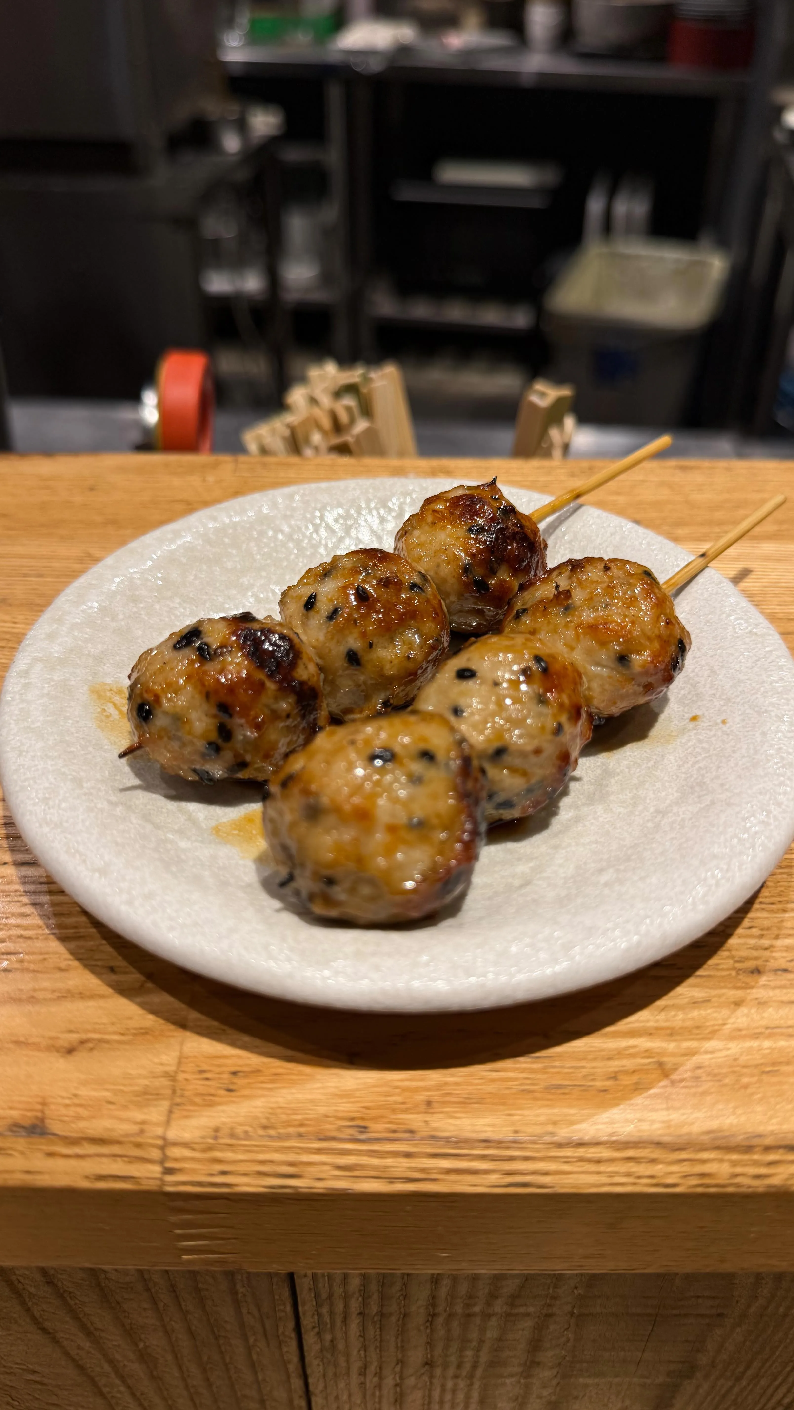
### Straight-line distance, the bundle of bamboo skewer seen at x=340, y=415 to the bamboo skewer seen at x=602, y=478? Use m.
0.135

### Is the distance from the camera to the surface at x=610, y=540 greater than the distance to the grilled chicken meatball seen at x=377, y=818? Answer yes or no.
yes

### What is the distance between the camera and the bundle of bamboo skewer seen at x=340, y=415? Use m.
0.475

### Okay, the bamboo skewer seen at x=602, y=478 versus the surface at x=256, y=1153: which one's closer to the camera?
surface at x=256, y=1153

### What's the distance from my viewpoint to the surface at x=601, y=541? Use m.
0.364

